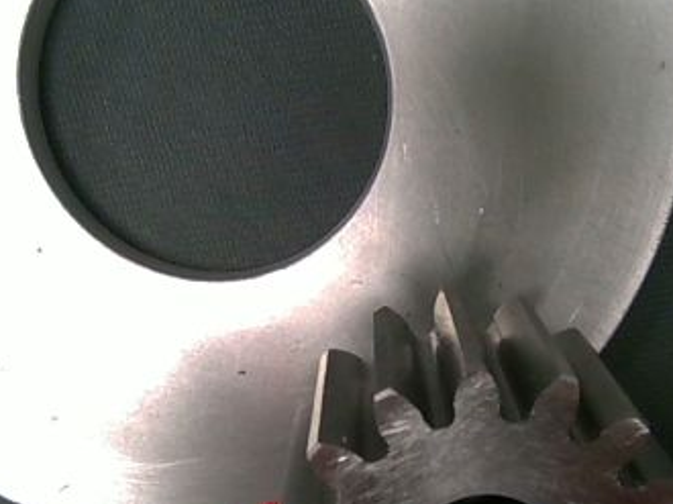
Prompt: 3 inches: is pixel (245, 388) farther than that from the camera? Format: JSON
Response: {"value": true}

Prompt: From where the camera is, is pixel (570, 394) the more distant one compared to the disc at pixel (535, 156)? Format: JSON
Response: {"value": false}

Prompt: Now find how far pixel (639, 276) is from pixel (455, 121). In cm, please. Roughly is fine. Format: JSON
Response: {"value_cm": 3}

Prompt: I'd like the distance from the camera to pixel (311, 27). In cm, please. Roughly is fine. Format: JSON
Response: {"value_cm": 12}

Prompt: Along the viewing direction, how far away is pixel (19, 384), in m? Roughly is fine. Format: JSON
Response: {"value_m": 0.12}

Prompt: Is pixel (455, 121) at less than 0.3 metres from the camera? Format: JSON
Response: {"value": true}

